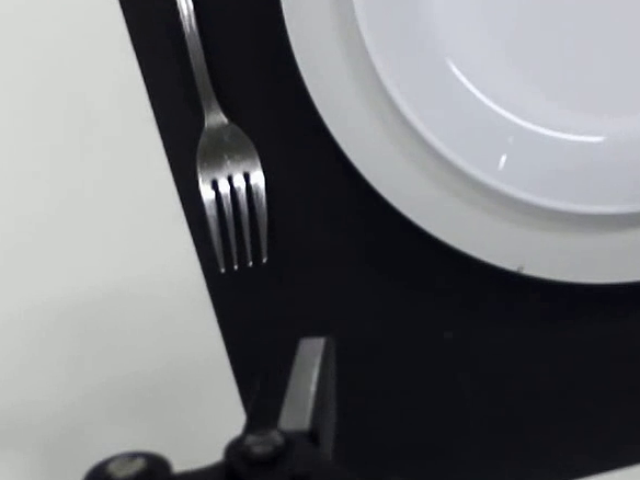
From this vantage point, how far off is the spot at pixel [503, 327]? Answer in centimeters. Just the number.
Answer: 30.7
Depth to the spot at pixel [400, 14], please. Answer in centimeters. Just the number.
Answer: 28.4
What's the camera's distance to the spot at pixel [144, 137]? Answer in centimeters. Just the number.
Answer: 31.3
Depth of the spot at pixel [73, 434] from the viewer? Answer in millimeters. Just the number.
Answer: 332
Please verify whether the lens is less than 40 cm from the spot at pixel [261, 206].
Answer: yes
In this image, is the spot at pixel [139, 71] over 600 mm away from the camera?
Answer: no
